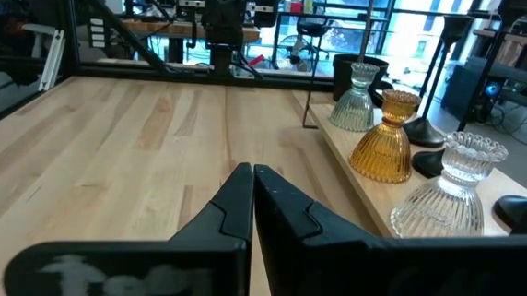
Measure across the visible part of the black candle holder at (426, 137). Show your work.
Actual size ~ 17.4 cm
Edge pixels: (421, 145), (451, 16)
Apparent size = sqrt((451 - 421)**2 + (145 - 16)**2) = 132 px
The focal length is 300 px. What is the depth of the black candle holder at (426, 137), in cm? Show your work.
Distance from the camera = focal length * actual size / apparent size = 300 * 17.4 / 132 = 39.5 cm
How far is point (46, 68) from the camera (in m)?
0.665
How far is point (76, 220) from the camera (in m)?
0.308
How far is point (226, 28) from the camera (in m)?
0.556
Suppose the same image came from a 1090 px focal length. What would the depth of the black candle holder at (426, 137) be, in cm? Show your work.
Distance from the camera = focal length * actual size / apparent size = 1090 * 17.4 / 132 = 143.7 cm
